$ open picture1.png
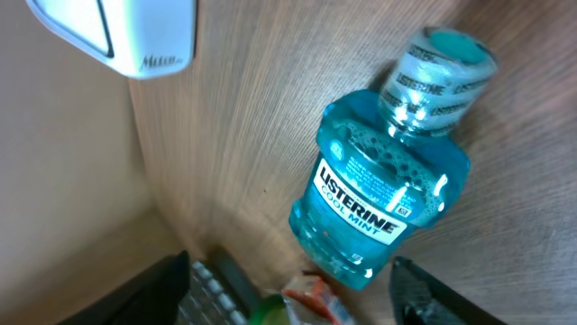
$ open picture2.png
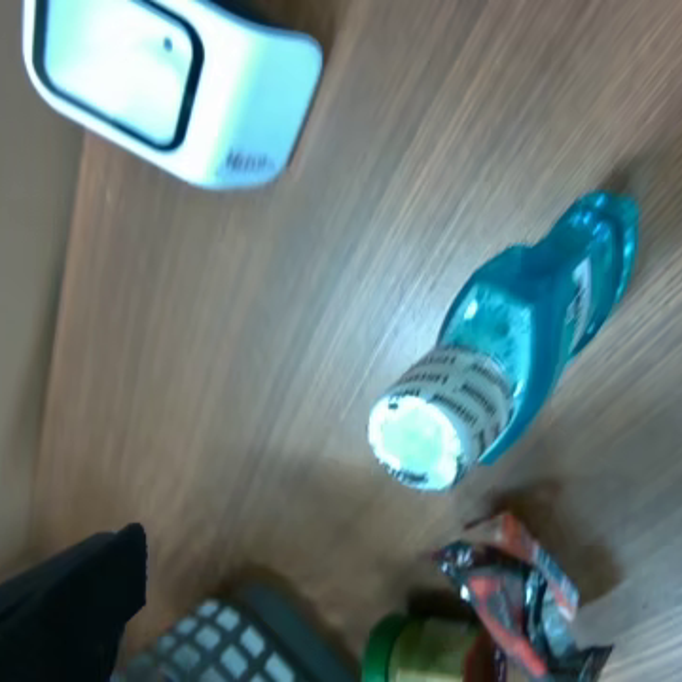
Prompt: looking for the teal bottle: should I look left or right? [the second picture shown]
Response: right

